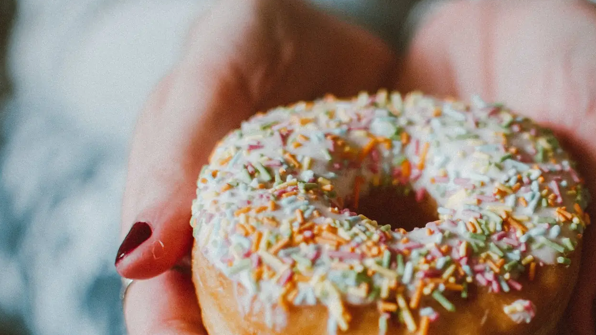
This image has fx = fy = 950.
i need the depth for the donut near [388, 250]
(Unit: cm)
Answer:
22.6cm
